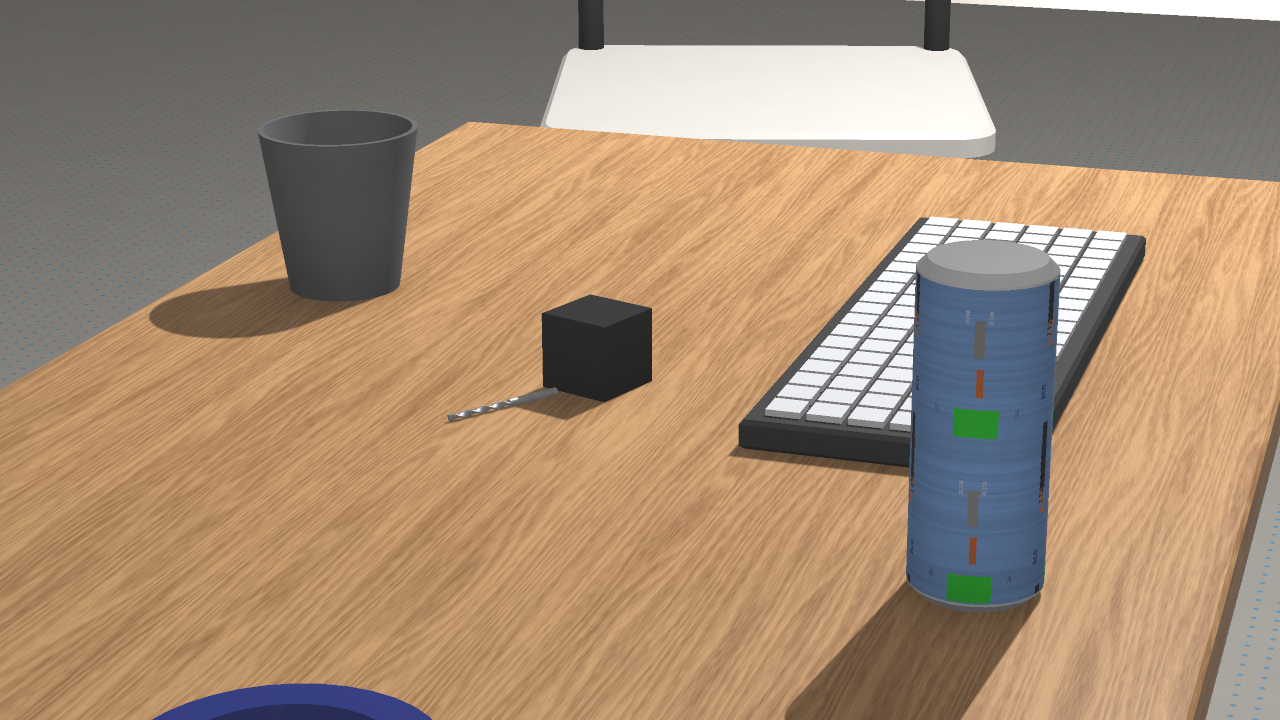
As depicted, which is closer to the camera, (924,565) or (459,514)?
(924,565)

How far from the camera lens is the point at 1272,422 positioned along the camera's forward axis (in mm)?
1131

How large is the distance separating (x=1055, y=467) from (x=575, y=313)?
0.790ft

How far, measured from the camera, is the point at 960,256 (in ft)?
2.986

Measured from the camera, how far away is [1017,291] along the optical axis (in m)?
0.888

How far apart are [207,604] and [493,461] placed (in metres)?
0.181

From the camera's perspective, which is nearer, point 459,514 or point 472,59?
point 459,514

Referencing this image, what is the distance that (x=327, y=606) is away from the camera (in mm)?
940

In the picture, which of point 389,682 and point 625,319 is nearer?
point 389,682

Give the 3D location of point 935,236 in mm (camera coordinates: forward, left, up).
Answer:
(1362, -164, 68)

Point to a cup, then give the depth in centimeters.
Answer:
[341, 199], 128.3 centimeters

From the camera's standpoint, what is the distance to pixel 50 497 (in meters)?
1.047

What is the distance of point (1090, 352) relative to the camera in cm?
120.4

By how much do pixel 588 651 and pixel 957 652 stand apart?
0.443ft

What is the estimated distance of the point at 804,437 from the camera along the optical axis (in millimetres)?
1085

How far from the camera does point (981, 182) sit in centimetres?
153.9

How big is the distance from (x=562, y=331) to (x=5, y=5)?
4.592 metres

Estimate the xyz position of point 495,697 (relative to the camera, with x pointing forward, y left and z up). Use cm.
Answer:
(86.6, 5.1, -11.9)
